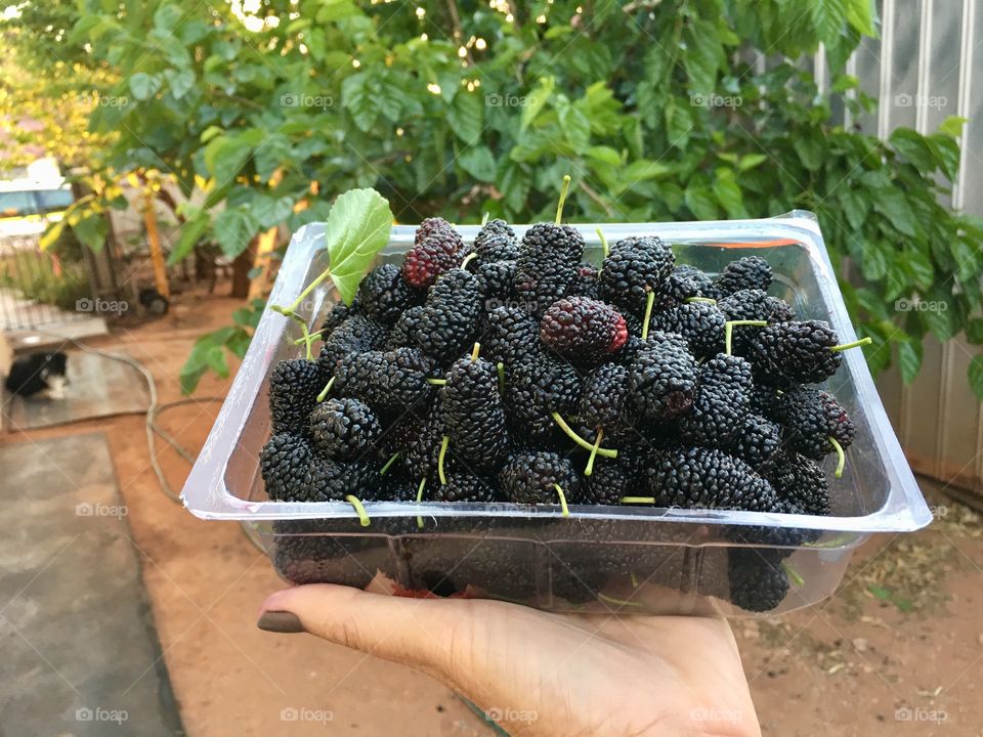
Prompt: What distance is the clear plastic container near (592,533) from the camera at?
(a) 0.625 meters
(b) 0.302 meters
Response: b

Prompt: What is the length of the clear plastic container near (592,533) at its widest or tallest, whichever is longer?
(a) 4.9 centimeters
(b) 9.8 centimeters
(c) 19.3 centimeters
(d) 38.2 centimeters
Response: c

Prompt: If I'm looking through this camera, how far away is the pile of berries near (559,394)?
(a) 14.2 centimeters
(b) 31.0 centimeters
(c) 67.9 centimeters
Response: b

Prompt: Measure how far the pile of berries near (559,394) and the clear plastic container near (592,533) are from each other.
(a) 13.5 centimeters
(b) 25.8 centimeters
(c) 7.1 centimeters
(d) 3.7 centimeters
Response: d

